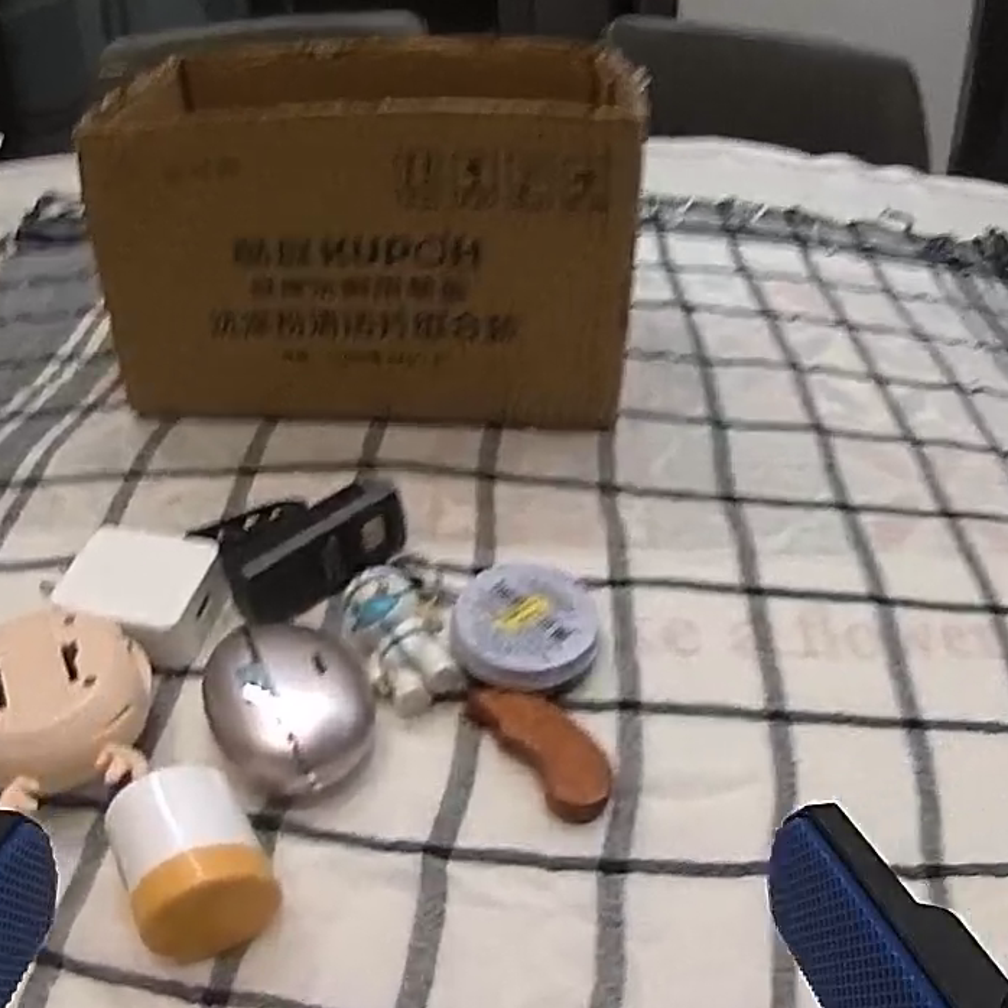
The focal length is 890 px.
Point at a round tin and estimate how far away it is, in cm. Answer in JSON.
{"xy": [522, 631], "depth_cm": 28.5}
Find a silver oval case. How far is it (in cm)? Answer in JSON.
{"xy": [288, 714], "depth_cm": 25.3}
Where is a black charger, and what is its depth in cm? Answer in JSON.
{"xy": [316, 552], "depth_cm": 31.3}
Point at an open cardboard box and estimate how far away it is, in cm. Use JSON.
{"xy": [374, 241], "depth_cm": 33.5}
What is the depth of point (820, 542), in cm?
33.6
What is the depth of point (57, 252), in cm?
59.6
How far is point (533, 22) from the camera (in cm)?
155.5
